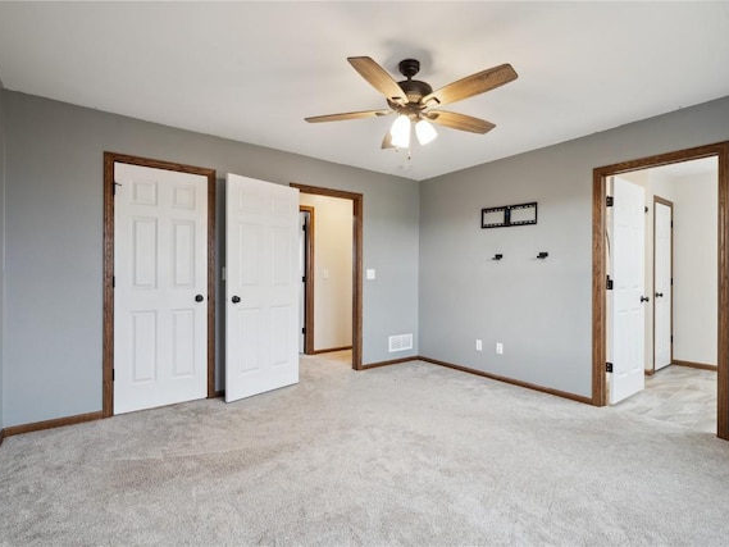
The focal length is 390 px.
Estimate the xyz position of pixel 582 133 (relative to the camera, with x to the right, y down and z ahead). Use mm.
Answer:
(1930, -1236, 3427)

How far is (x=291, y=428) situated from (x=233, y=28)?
2547 mm

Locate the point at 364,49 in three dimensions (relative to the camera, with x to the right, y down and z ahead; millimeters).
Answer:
(2, -1236, 2159)

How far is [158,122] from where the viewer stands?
3297mm

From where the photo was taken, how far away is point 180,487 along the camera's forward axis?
2.09m

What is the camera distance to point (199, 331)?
11.5 feet

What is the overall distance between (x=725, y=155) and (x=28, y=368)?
16.8ft

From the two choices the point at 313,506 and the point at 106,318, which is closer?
the point at 313,506

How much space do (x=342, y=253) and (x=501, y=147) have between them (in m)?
2.83

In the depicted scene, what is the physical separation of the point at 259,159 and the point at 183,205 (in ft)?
2.90

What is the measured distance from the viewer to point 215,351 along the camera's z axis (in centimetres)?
363

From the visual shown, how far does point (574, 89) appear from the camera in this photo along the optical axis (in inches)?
102

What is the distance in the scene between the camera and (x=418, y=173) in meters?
4.87

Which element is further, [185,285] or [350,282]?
[350,282]

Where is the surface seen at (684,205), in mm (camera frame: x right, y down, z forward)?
(4090, -866, 4916)

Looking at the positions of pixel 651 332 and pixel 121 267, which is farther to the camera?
pixel 651 332

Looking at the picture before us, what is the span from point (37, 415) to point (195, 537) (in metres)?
1.97

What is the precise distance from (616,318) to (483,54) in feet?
8.56

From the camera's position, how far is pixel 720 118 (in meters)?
2.69

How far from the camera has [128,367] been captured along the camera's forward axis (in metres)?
3.19

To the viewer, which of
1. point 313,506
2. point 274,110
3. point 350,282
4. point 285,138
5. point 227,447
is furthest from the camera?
point 350,282

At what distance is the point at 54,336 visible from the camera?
290cm

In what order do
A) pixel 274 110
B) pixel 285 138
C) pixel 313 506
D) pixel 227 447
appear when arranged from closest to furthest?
pixel 313 506, pixel 227 447, pixel 274 110, pixel 285 138
